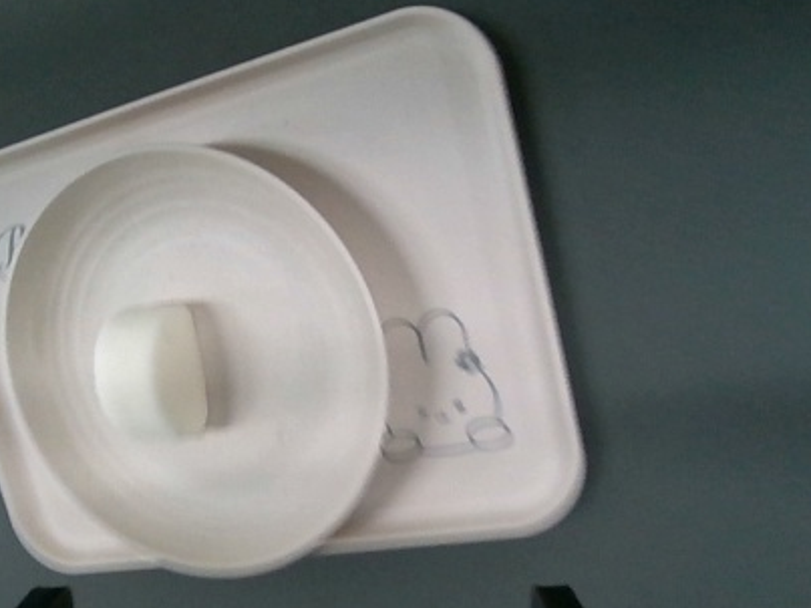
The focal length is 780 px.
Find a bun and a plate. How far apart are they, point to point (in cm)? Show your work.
Bun: pixel (157, 369), depth: about 36.7 cm
Plate: pixel (276, 256), depth: about 34.3 cm
Gap in the image plane: about 7.7 cm
Depth gap = 36.7 - 34.3 = 2.4 cm
Distance = sqrt(gap in the image plane^2 + depth gap^2) = sqrt(7.7^2 + 2.4^2) = 8.1 cm
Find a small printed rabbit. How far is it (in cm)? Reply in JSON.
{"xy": [445, 393], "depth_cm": 33.2}
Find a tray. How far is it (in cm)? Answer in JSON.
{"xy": [465, 115], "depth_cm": 30.5}
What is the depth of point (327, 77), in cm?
32.3
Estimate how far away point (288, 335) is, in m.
0.349
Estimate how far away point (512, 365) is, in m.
0.320
